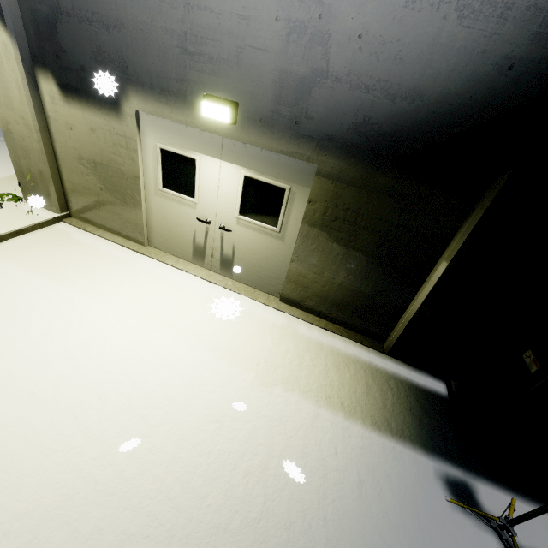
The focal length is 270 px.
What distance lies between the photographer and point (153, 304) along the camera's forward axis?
448 cm

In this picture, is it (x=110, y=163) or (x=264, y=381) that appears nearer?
(x=264, y=381)

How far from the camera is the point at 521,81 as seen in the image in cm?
271

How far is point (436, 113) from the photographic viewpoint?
3.04m

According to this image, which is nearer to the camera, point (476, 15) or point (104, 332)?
point (476, 15)

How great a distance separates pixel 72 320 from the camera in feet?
12.9

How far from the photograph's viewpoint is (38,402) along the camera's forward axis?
3.00m

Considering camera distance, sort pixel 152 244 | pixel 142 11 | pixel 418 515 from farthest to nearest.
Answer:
pixel 152 244 → pixel 142 11 → pixel 418 515

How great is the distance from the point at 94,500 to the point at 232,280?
3.58 m

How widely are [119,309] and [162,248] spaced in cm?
176

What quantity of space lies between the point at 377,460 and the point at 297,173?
382cm

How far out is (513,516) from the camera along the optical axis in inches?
120

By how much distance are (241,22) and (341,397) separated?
491cm

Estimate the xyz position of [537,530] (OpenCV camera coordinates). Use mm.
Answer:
(2864, 2790, 2980)

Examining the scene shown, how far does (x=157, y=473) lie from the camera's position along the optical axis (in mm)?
2697

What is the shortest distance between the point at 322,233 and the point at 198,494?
11.4 feet

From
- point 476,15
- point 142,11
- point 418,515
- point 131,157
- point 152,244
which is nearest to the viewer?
point 476,15

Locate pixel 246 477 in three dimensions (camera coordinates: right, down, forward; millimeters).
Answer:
(-288, 2102, 2832)

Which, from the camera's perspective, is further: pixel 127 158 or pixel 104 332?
pixel 127 158

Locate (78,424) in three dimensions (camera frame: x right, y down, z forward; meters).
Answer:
(-2.08, 1.60, 2.91)

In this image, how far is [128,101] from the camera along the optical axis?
4.23 m

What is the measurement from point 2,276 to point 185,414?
379 centimetres

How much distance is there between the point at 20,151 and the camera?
5.28 metres
